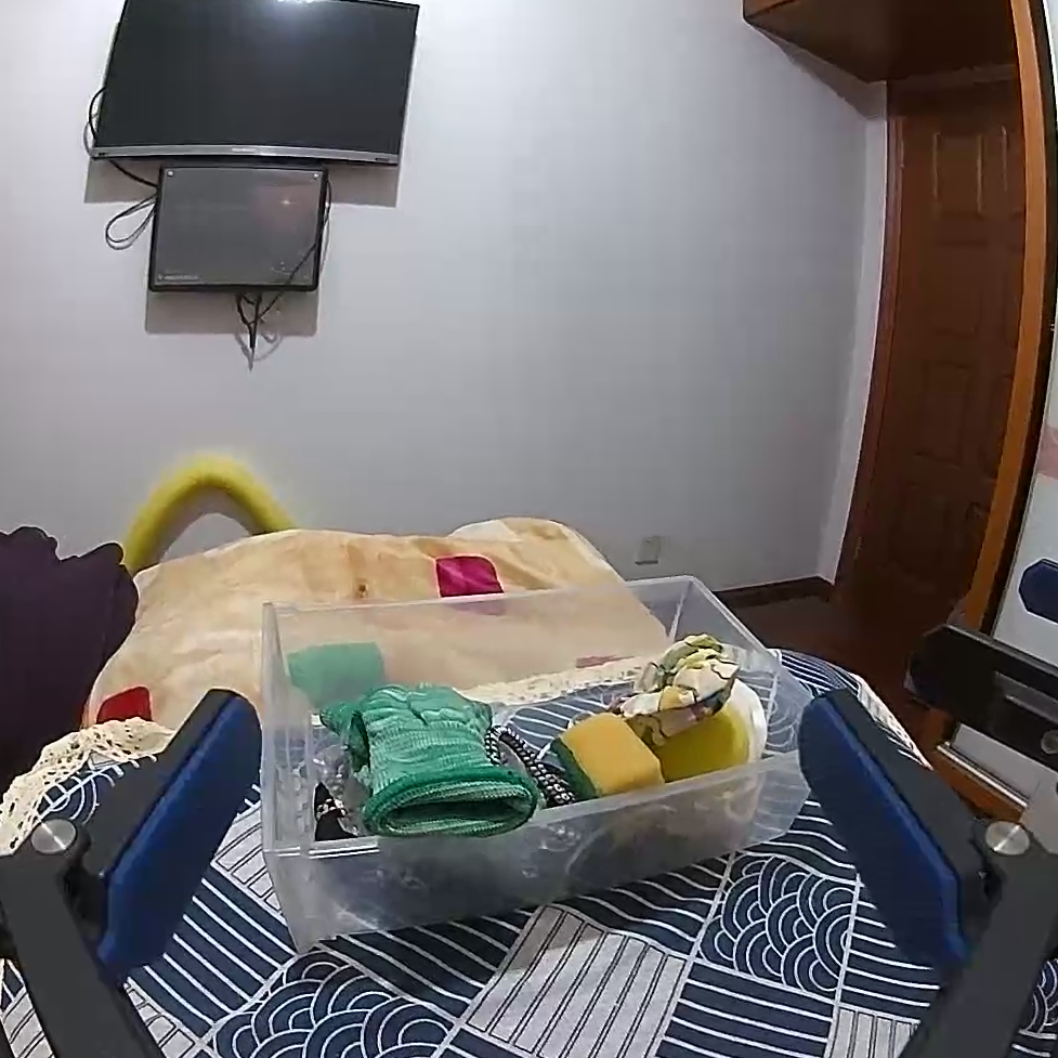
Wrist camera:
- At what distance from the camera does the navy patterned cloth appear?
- ~7.8 inches
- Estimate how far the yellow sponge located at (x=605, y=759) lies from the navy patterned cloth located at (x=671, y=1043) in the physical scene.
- ~5.0 inches
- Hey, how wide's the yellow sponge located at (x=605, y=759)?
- ~1.3 inches
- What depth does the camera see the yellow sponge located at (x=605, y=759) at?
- ~9.8 inches
